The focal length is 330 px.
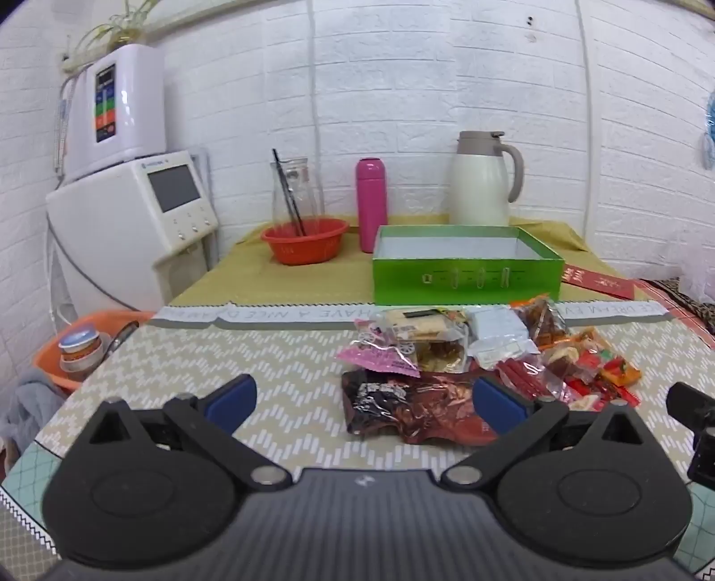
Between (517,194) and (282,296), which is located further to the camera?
(517,194)

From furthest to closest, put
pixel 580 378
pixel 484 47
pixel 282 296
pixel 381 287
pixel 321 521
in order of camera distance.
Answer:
pixel 484 47, pixel 282 296, pixel 381 287, pixel 580 378, pixel 321 521

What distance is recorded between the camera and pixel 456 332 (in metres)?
0.316

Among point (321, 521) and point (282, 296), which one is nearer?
point (321, 521)

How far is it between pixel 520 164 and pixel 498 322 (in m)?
0.354

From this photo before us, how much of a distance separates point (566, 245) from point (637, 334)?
1.286 ft

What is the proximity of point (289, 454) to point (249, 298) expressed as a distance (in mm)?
321

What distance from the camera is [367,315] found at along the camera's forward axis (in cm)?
43.5

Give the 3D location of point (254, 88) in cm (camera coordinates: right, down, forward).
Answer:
(-26.5, -48.5, 63.5)

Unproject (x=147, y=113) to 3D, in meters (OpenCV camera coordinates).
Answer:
(-0.486, -0.403, 0.528)

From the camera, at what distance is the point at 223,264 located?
26.65 inches

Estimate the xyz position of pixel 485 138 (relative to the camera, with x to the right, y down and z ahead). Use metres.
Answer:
(0.223, -0.303, 0.560)

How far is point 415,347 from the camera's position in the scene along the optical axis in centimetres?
31.9

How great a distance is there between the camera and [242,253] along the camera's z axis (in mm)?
737

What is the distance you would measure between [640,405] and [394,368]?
0.836ft

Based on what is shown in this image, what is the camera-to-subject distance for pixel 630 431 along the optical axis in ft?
0.213

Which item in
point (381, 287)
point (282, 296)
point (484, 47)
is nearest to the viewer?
point (381, 287)

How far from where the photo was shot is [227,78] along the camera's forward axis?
62.4 centimetres

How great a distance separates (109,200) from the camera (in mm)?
522

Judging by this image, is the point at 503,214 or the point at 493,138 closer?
the point at 493,138

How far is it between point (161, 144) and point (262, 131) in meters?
0.247

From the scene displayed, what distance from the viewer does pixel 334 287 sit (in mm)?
527

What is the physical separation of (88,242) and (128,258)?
145 millimetres
